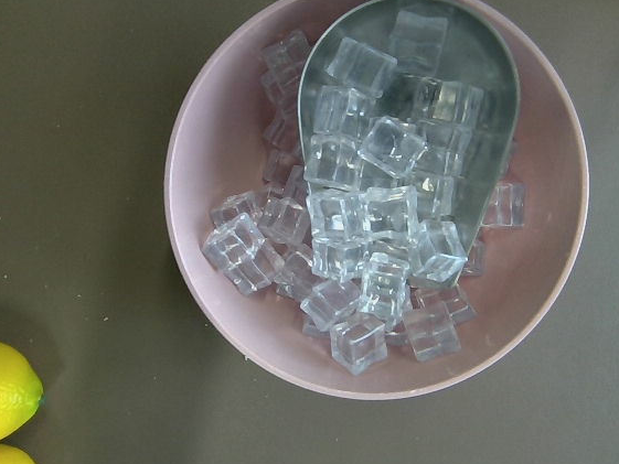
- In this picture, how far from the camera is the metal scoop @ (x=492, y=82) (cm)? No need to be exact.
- Roughly 23 cm from the viewpoint.
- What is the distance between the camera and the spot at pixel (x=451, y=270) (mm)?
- 256 mm from the camera.
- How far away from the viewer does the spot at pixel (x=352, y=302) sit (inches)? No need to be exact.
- Roughly 11 in from the viewpoint.
